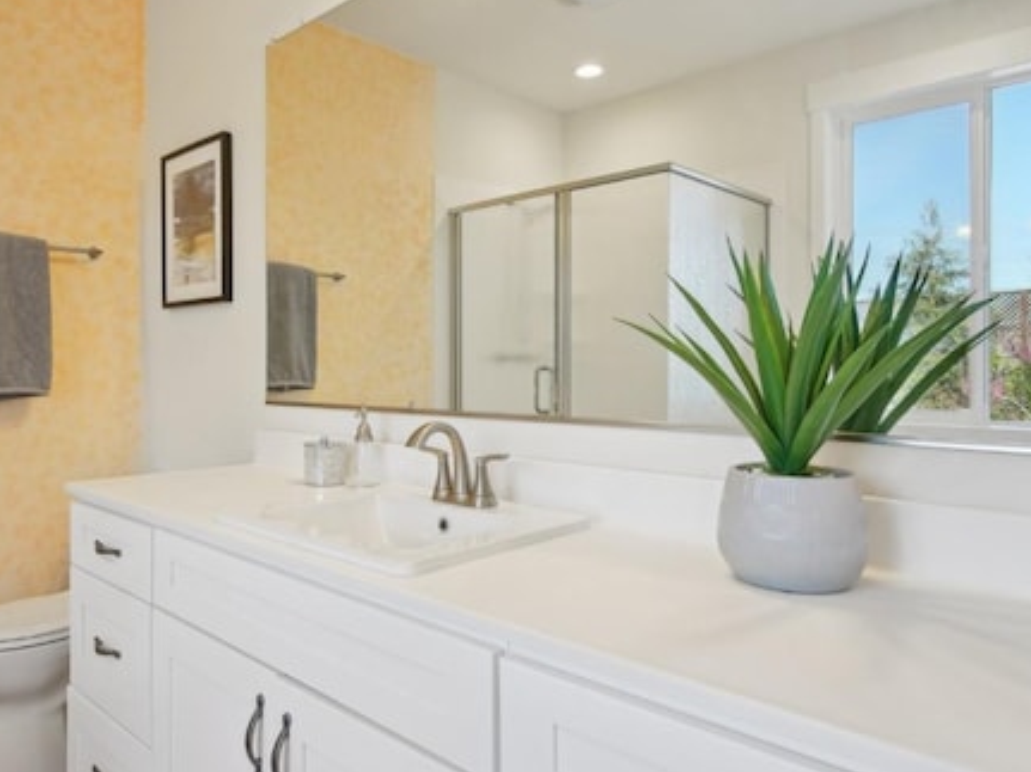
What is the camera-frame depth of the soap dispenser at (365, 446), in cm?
168.5
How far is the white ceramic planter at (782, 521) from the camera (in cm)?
87.3
